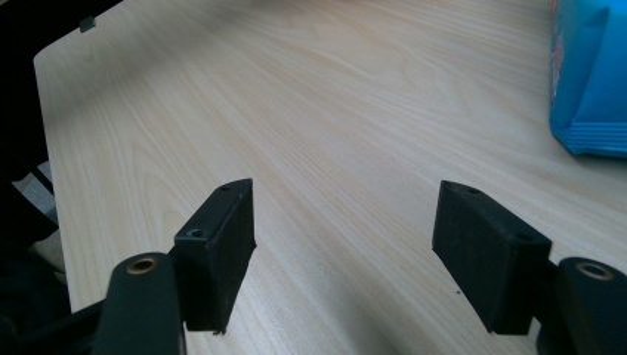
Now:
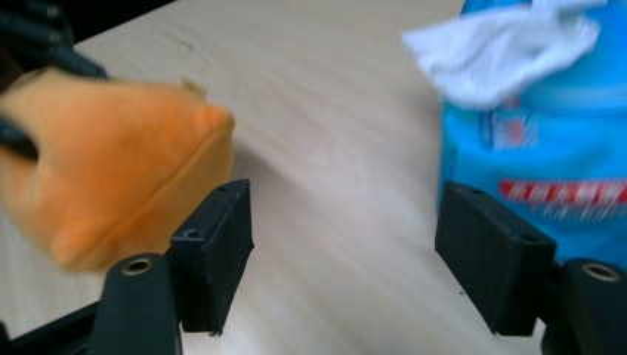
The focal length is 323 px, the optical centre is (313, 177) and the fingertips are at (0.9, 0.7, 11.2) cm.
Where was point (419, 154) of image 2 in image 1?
[522, 63]
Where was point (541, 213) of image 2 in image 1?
out of view
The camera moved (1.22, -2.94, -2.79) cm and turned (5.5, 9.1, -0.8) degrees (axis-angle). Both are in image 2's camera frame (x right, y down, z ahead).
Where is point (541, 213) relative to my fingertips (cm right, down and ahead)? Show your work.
Same point in image 1: out of view, so can't triangulate
Depth by eye ~ 14.4 cm
Right of the camera = (x - centre x) * depth / focal length = (541 - 313) * 14.4 / 323 = 10.2 cm
Down from the camera = (y - centre y) * depth / focal length = (213 - 177) * 14.4 / 323 = 1.6 cm
From the fingertips = (right, down, depth) - fingertips = (10.2, 1.6, 14.4) - (0.9, 0.7, 11.2) = (9.3, 0.9, 3.2) cm
Between the fingers? no
